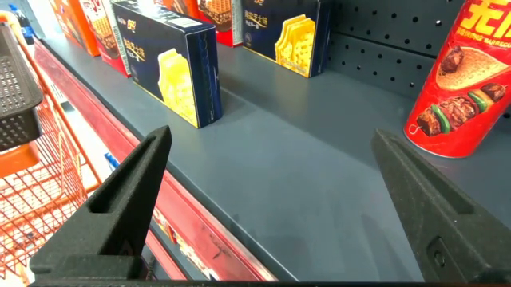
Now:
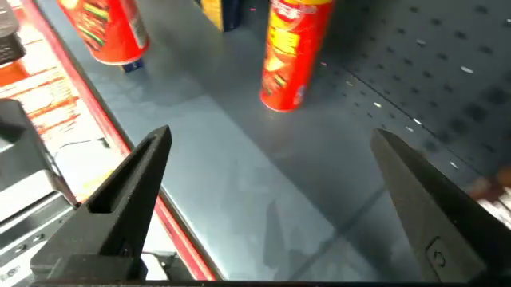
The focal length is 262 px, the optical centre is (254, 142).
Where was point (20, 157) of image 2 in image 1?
out of view
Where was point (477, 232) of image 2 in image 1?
on the gripper
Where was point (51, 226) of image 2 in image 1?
out of view
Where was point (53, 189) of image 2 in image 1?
out of view
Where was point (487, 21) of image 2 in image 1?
out of view
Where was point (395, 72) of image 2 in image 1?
out of view
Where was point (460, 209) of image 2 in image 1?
on the gripper
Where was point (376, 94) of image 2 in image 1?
out of view
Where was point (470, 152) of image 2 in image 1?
out of view
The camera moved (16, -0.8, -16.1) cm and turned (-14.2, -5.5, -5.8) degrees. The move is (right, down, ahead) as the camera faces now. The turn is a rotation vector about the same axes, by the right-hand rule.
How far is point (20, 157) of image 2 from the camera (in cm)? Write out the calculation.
Same point in image 1: out of view, so can't triangulate
Estimated depth ≈ 44.6 cm
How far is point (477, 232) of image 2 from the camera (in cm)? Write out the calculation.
Same point in image 1: it moves with the camera, so can't triangulate
Estimated depth ≈ 6.9 cm
